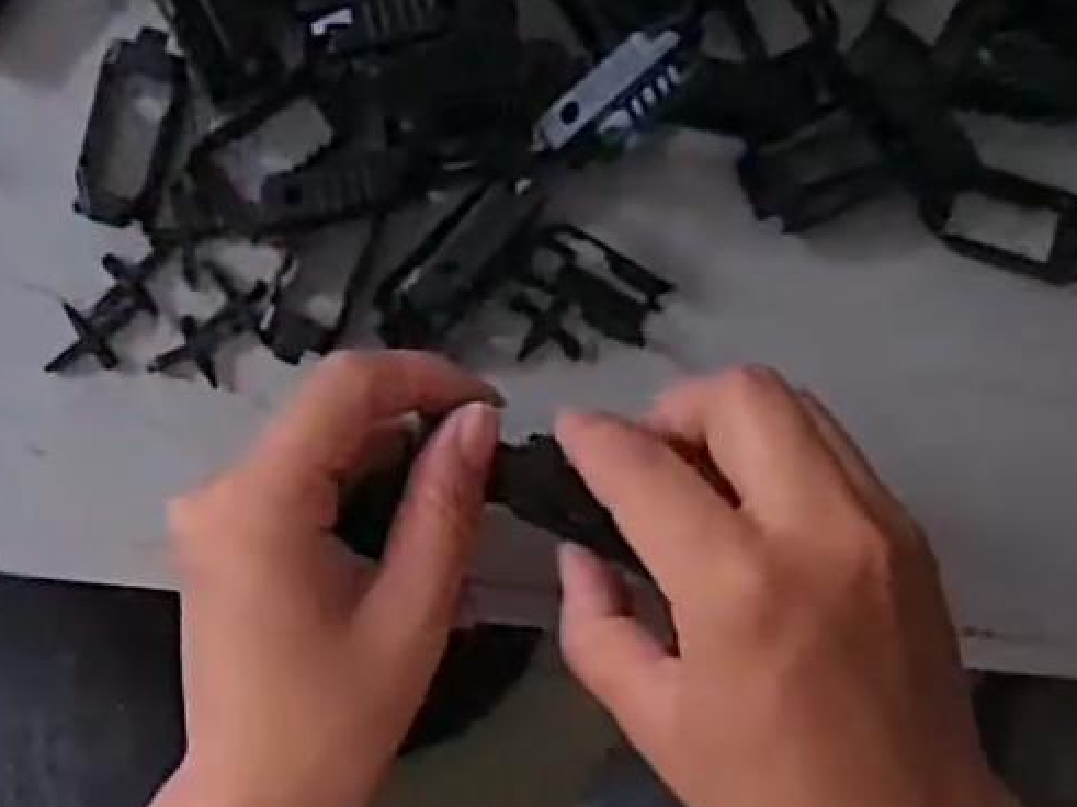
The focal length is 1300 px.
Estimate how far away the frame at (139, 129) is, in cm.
34.4
